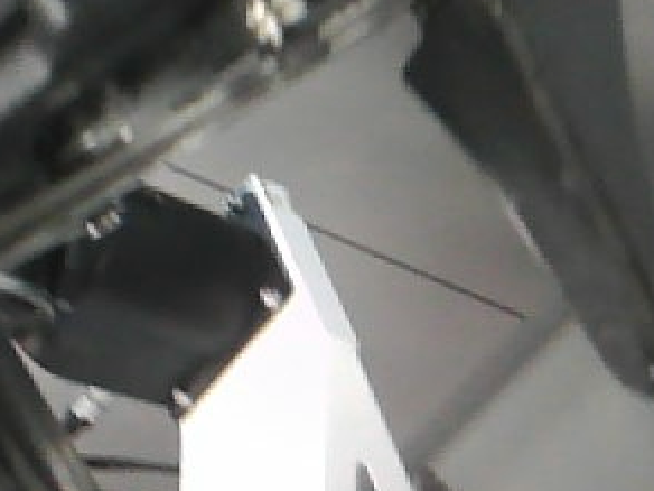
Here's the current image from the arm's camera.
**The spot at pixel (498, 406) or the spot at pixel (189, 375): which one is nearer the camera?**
spot at pixel (189, 375)

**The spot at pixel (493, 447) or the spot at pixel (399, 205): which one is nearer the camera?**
spot at pixel (399, 205)

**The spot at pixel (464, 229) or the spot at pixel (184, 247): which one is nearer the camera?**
spot at pixel (184, 247)

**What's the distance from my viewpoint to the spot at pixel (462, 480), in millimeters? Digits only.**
1326

